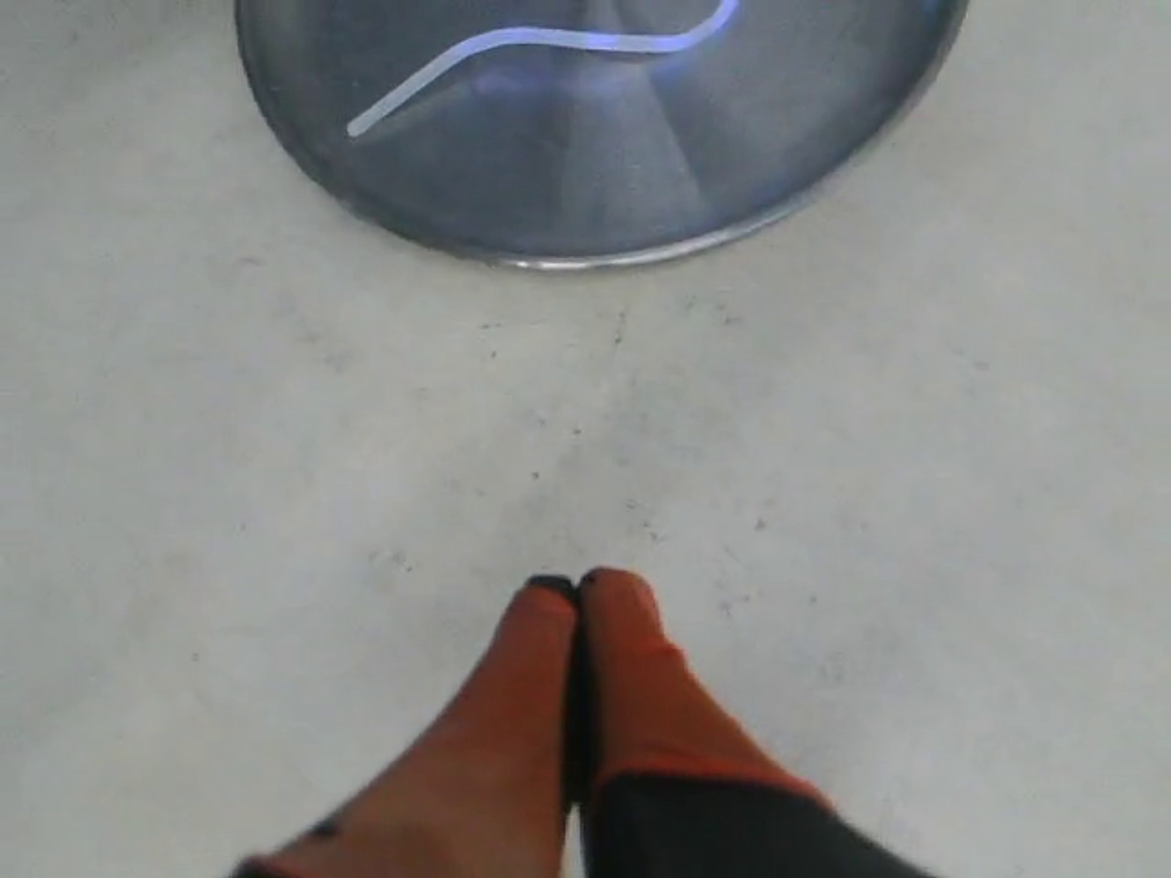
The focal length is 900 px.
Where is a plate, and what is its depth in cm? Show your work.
Location: (604, 185)
Edges: (277, 135), (875, 135)
Span in pixels = 875 - 277 = 598 px
True span ≈ 20.4 cm
Depth = focal length · true span / span in pixels = 900 · 20.4 / 598 = 30.7 cm
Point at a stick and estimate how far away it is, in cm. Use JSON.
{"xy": [549, 39], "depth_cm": 33.4}
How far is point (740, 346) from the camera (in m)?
0.289
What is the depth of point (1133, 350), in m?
0.272
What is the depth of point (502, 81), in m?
0.331
